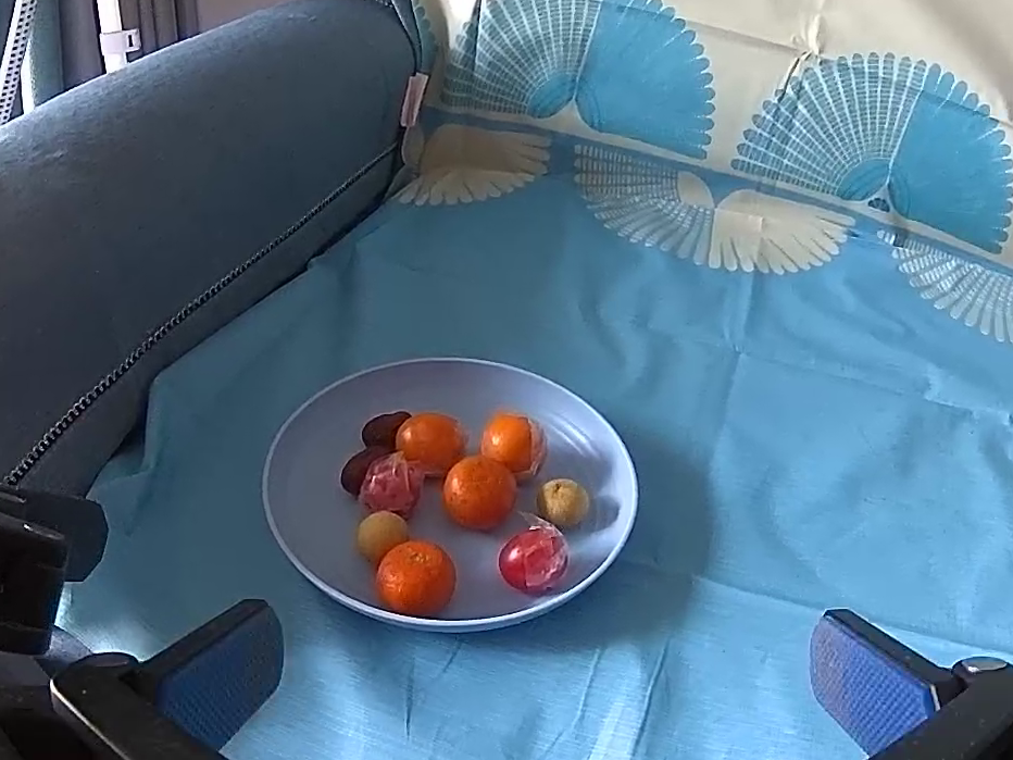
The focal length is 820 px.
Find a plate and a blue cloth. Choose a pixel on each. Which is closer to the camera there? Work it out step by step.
Plate: pixel (311, 514), depth ≈ 40.8 cm
Blue cloth: pixel (829, 440), depth ≈ 50.5 cm
Depths: 40.8 < 50.5
Closer to the camera: plate
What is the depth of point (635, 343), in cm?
57.4
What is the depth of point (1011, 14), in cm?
58.4
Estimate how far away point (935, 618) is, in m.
0.398
